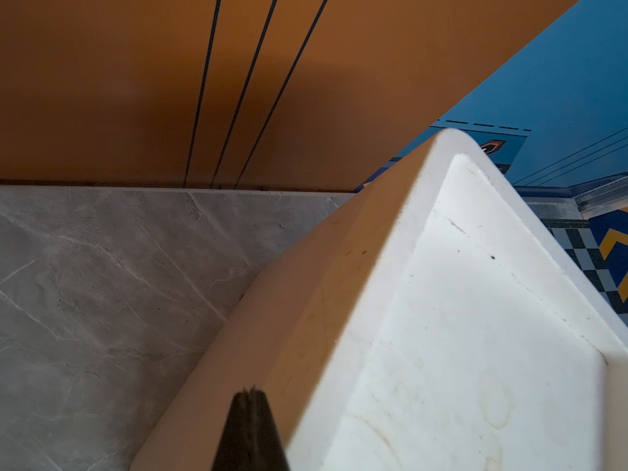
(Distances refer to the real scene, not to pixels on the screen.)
The straight-line distance between the point at x=570, y=460 and the point at x=23, y=173 is 49.6 centimeters.
The camera's distance to the point at x=570, y=460 comes out to 19.9 centimeters.
distance from the point at x=606, y=17 to the point at x=336, y=44 is roughly 24.1 centimeters
When the point at x=431, y=323 and the point at x=336, y=44 are compared by camera distance, the farther is the point at x=336, y=44.
